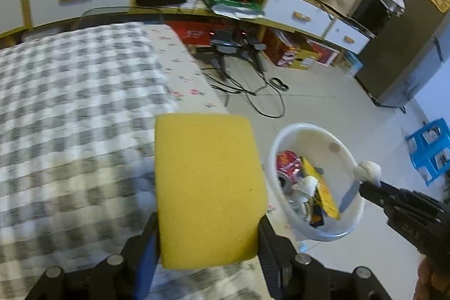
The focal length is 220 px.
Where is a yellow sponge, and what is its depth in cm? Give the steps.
Location: (208, 190)
Endpoints: (156, 192), (266, 186)
Size in the image = sqrt((266 - 156)**2 + (192 - 186)**2) = 110 px
Physical size ~ 5.8 cm
Distance from the camera = focal length * physical size / size in the image = 220 * 5.8 / 110 = 11.6 cm
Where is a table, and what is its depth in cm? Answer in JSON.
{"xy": [24, 127], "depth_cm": 17.9}
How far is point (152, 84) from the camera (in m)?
0.256
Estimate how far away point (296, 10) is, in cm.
74.6
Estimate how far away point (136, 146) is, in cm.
20.9
